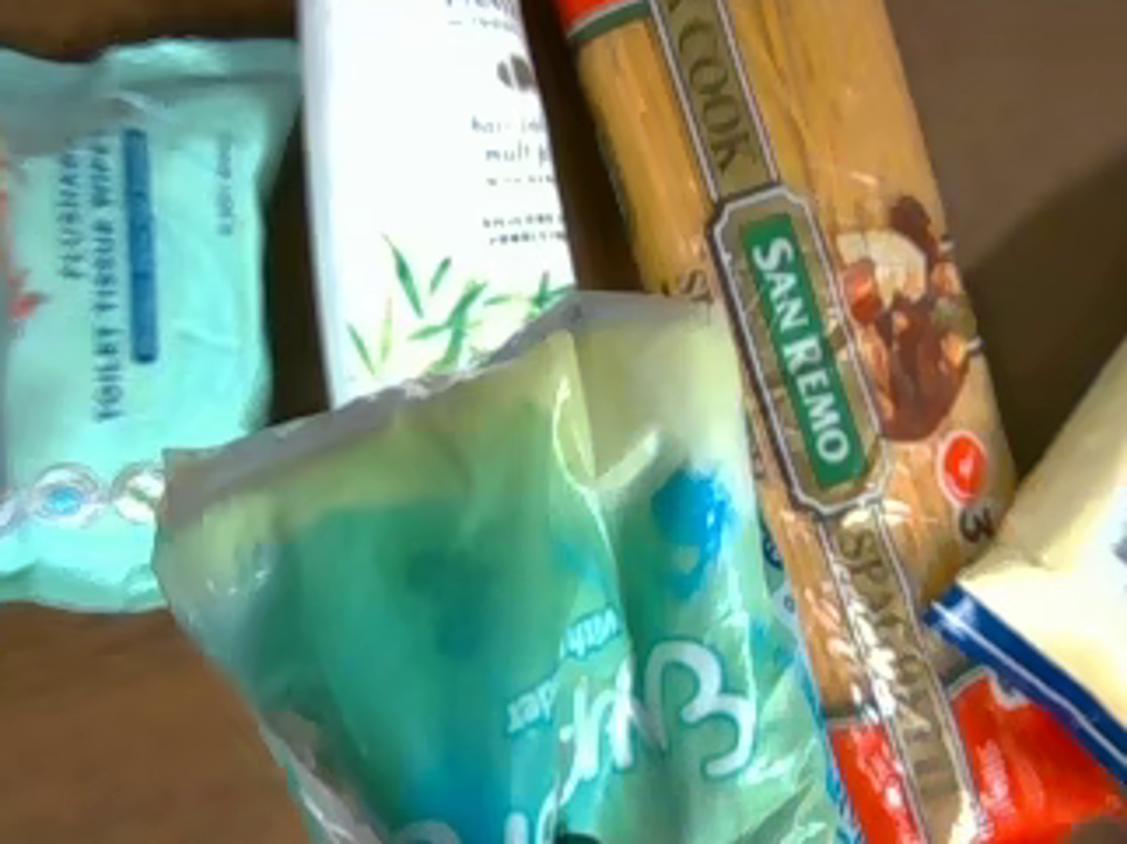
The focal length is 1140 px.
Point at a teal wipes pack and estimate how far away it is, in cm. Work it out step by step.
Location: (110, 152)
Opposite edges: (91, 61), (91, 611)
Size in pixels = 611 - 61 = 550 px
True size: about 12.3 cm
Distance from the camera = focal length * true size / size in pixels = 1140 * 12.3 / 550 = 25.5 cm
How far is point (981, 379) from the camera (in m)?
0.298
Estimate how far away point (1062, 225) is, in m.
0.340
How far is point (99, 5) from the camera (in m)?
0.265
